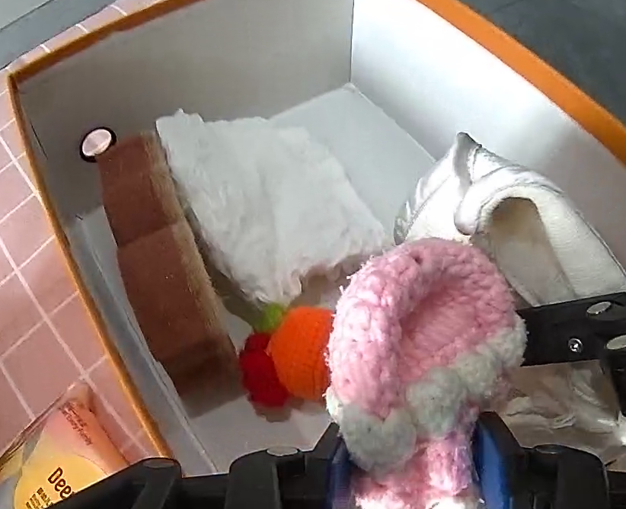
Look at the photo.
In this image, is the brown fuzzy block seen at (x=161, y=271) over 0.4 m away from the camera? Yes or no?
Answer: No
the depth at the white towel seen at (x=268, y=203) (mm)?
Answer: 276 mm
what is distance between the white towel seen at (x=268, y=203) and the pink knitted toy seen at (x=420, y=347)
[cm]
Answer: 16.0 cm
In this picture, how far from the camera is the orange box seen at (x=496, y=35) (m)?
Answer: 0.246 m
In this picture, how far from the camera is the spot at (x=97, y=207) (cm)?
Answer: 32.6 cm
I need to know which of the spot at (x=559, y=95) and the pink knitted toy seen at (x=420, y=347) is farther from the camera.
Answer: The spot at (x=559, y=95)
